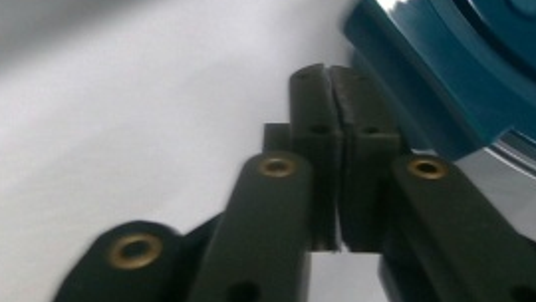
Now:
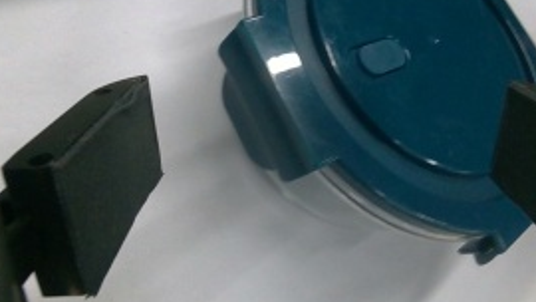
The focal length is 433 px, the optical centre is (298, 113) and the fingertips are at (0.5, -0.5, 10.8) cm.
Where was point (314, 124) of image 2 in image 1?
[475, 92]
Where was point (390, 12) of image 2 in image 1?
out of view
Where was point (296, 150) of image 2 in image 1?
[458, 124]
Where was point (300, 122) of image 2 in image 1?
[457, 92]
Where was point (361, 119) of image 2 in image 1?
[528, 75]
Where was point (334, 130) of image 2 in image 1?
[501, 94]
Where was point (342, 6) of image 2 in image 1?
out of view
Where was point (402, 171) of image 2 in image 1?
out of view
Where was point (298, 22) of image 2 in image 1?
out of view
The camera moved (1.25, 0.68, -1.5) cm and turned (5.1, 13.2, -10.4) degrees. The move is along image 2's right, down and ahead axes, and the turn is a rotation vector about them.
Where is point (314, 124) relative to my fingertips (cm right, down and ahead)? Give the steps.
In image 1: (475, 92)
Lens distortion: small
Corrected for the turn = (475, 92) rotated by (-5.1, -13.2, 10.4) degrees = (365, 152)
Disparity in x = 365 - 314 = 51 px
Pixels from centre = 365 - 298 = 67 px
Depth = (focal length · move right - pixels from centre · move ahead) / disparity = (433 · 1.25 - 67 · (-1.5)) / 51 = (541.25 - (-100.5)) / 51 = 641.75 / 51 = 12.6 cm
Right of the camera = (x - centre x) · depth / focal length = (314 - 298) · 12.6 / 433 = 0.5 cm
Down from the camera = (y - centre y) · depth / focal length = (124 - 113) · 12.6 / 433 = 0.3 cm
Offset = (right, down, depth) - fingertips = (0.5, 0.3, 12.6) - (0.5, -0.5, 10.8) = (0.0, 0.8, 1.8) cm
Would the fingertips close on that exact spot? no
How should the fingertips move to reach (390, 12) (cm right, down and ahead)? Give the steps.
In image 1: out of view, so can't triangulate
Depth by eye ≈ 16.2 cm
Right of the camera = (x - centre x) · depth / focal length = (390 - 298) · 16.2 / 433 = 3.4 cm
Down from the camera = (y - centre y) · depth / focal length = (12 - 113) · 16.2 / 433 = -3.8 cm
Offset = (right, down, depth) - fingertips = (3.4, -3.8, 16.2) - (0.5, -0.5, 10.8) = (2.9, -3.3, 5.4) cm
Would the fingertips close on that exact spot? no
